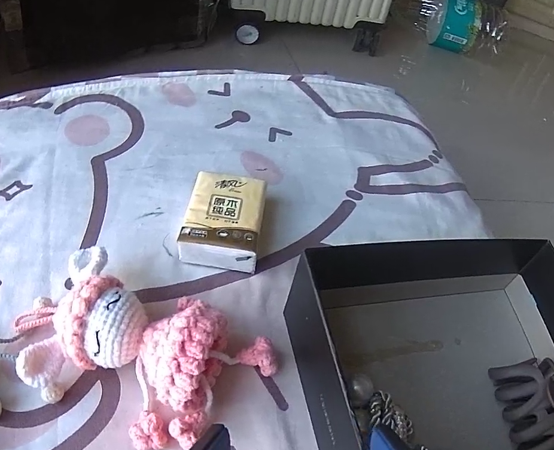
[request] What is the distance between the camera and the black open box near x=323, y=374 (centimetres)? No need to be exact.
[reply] about 22 cm
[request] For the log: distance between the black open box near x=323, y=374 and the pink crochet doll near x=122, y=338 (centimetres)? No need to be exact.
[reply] about 11 cm
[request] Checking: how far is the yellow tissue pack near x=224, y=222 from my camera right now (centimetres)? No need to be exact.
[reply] about 31 cm
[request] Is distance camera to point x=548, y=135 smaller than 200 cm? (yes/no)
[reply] yes
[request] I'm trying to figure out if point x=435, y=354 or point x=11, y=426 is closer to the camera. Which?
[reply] point x=11, y=426
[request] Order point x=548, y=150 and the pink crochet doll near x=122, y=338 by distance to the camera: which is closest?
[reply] the pink crochet doll near x=122, y=338
